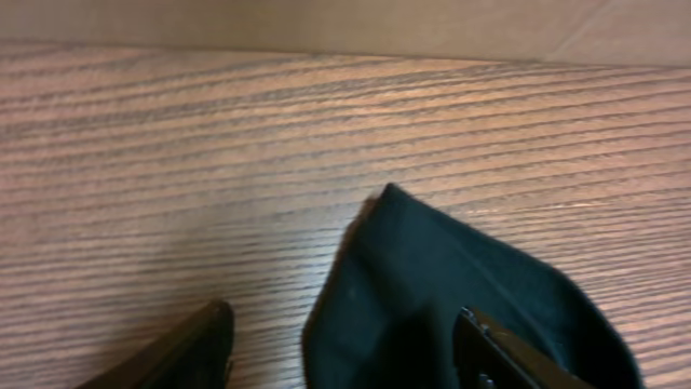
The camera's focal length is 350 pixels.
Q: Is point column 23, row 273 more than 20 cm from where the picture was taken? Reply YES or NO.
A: NO
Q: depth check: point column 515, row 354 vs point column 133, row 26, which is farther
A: point column 133, row 26
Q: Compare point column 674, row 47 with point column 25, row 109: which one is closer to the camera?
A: point column 25, row 109
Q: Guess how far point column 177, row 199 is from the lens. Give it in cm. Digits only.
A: 13.3
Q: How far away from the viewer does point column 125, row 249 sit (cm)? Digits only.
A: 12.4
